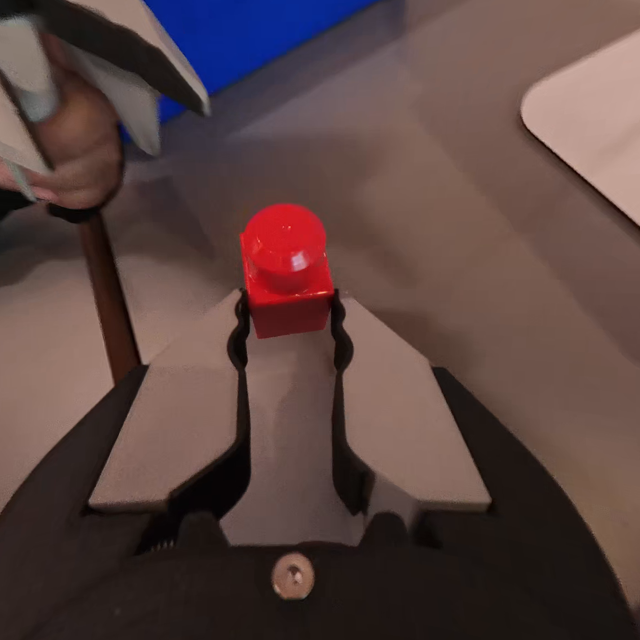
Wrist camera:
Please give distance of the red block @ x=288, y=283 from the grey table @ x=444, y=199. I need it in m. Just the number.
0.143

Under 0.098m from the camera, the grey table @ x=444, y=199? Return a boolean.
False

Pixel x=474, y=108 — depth in m? Just the number.
0.244

Does the camera see the red block @ x=288, y=283 from a shorter distance than pixel x=69, y=270? Return a boolean.
True

How far does pixel x=377, y=118 lie from the point of view of this shot in m? Just the number.
0.256

Measure pixel x=69, y=270 to pixel x=350, y=413, straight line. I need it in m. Just the number.
0.259

Estimate the camera's range to pixel x=254, y=388. I need it in m. Just the number.
0.194

